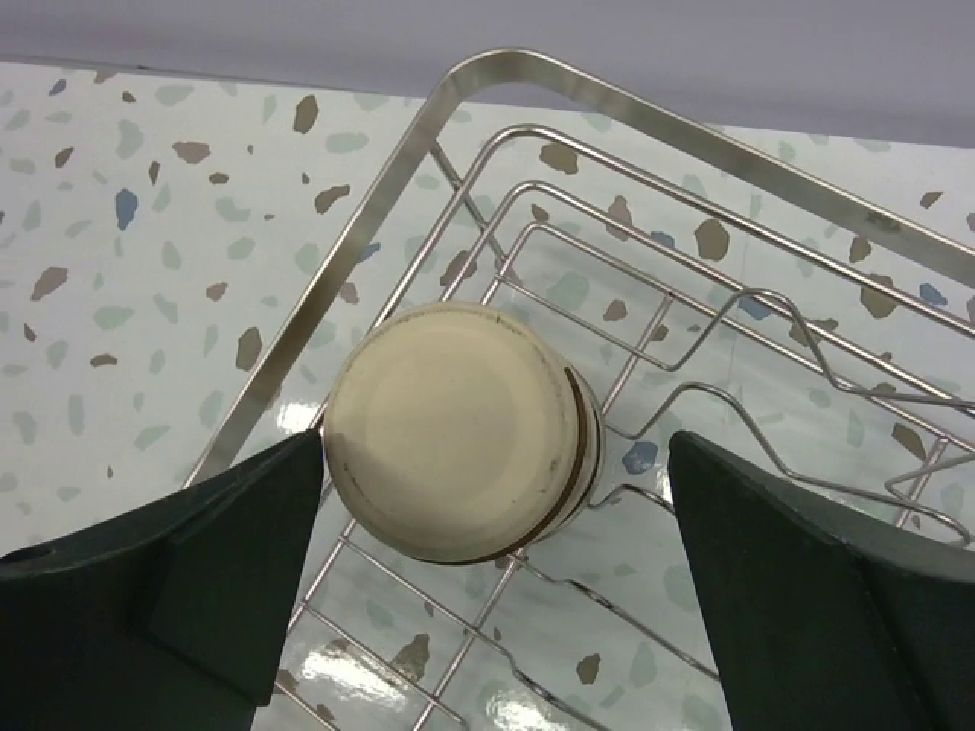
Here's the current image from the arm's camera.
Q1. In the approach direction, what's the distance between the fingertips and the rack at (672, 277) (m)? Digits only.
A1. 0.116

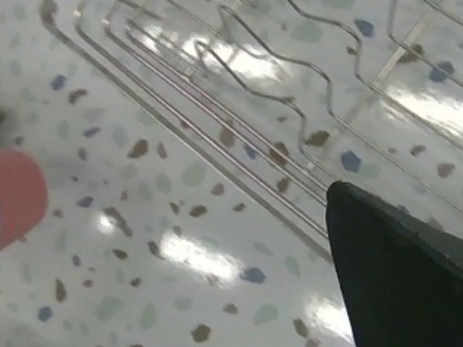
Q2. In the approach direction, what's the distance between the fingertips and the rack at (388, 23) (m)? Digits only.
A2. 0.213

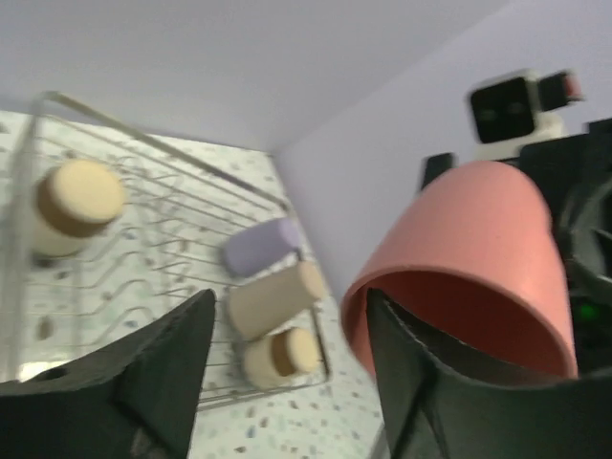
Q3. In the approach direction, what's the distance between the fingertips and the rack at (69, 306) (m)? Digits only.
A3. 0.122

